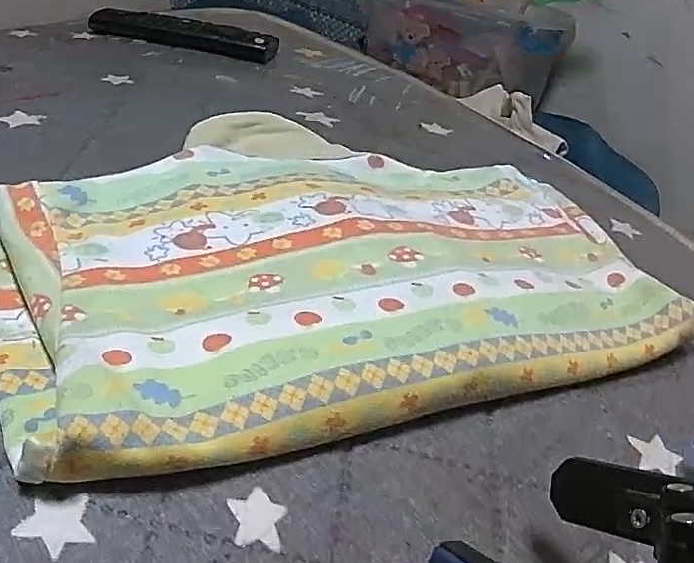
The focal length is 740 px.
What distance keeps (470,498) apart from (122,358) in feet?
0.40

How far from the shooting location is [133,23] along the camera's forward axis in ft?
1.93

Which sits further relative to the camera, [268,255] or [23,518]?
[268,255]

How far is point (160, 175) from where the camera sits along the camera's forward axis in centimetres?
32.7

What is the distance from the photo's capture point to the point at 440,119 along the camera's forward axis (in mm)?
549

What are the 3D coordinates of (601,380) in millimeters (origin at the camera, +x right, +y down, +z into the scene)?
(111, 40, 306)

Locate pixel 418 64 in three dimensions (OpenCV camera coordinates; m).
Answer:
(0.173, -0.490, 1.621)

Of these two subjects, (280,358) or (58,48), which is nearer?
(280,358)

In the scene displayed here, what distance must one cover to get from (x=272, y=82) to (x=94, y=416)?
39.5cm

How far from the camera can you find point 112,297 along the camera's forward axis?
0.25 metres

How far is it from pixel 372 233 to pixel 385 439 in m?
0.10

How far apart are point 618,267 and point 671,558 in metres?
0.21

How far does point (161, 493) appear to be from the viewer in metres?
0.21

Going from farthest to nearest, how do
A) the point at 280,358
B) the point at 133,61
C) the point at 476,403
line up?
1. the point at 133,61
2. the point at 476,403
3. the point at 280,358

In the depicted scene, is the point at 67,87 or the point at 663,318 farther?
the point at 67,87

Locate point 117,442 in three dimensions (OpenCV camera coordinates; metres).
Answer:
(-0.063, 0.045, 0.195)

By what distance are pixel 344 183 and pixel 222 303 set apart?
0.11 meters

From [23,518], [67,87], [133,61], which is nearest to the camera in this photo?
[23,518]

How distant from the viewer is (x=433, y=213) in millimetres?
352

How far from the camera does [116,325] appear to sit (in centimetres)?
23.8

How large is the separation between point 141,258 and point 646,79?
4.920ft

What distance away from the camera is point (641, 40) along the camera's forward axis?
4.843 feet

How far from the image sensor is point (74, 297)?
9.67 inches
